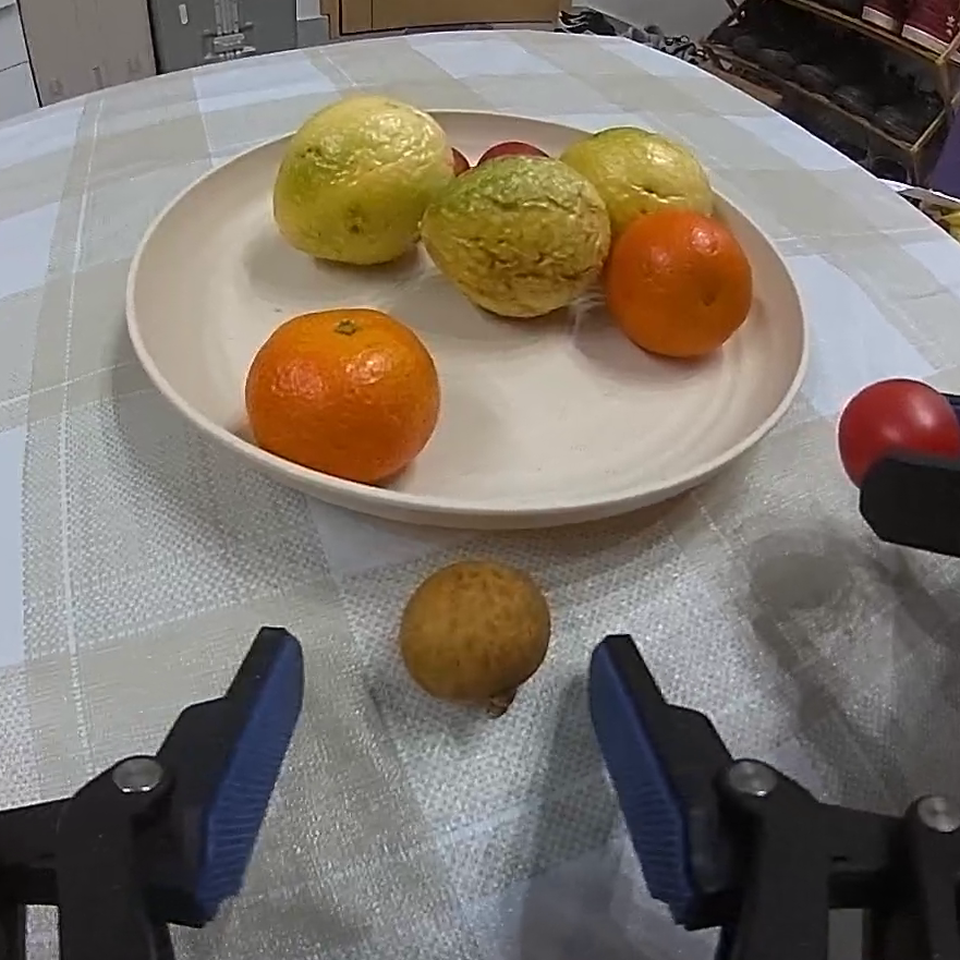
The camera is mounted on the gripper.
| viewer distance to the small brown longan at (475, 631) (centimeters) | 12.9 |
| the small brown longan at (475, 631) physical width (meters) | 0.031 |
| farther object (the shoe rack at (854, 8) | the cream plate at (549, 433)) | shoe rack |
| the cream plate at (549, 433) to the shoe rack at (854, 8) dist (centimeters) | 196.7 |
